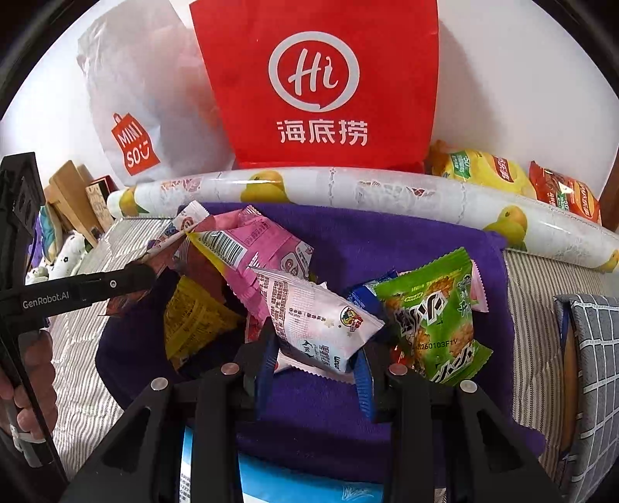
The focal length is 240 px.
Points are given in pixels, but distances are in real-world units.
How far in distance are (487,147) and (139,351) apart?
504 mm

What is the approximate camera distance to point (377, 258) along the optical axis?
0.21m

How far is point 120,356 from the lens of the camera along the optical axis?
144 millimetres

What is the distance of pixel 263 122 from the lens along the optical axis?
0.718ft

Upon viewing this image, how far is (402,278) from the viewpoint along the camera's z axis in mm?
138

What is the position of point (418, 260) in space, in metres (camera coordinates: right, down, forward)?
(0.094, -0.003, 0.204)

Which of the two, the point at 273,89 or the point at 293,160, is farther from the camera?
the point at 293,160

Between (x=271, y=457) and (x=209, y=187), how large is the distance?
25.8cm

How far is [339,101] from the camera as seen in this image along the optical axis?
0.595ft

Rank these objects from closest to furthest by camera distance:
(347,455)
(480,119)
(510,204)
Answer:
(347,455) → (510,204) → (480,119)

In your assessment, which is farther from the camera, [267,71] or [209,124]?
[209,124]

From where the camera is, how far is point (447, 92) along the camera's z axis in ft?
0.74

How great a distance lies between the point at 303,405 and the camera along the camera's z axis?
0.15 meters

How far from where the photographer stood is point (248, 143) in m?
0.25

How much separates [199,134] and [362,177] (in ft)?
0.69

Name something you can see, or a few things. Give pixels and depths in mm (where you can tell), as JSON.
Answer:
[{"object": "green packet", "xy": [433, 317], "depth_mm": 105}, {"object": "purple towel", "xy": [387, 239], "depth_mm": 212}, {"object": "red paper bag", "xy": [317, 85], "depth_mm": 173}, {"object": "fruit-printed roll", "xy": [347, 189], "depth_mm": 203}, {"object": "grey checked cushion", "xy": [595, 367]}, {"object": "white Miniso bag", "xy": [147, 115], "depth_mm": 189}]

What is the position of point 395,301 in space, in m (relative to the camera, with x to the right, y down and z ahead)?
(0.049, 0.023, 0.139)

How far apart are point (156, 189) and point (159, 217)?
0.193ft
